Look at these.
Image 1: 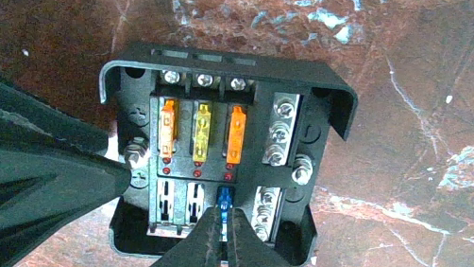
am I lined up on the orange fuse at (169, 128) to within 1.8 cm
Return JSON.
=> {"value": false}
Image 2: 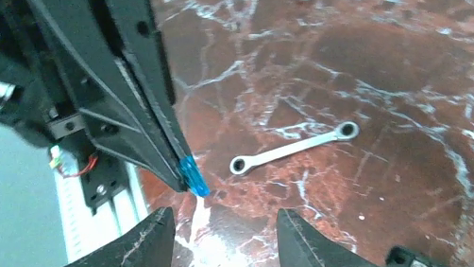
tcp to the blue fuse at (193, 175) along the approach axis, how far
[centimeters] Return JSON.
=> {"value_cm": 2.5}
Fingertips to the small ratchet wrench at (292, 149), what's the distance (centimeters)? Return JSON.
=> {"value_cm": 25.1}
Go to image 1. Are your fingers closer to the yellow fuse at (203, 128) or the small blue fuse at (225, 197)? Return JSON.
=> {"value": "small blue fuse"}
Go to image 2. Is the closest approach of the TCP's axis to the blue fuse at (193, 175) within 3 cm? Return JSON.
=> {"value": true}
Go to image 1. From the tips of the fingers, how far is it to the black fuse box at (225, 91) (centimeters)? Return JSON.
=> {"value_cm": 4.8}
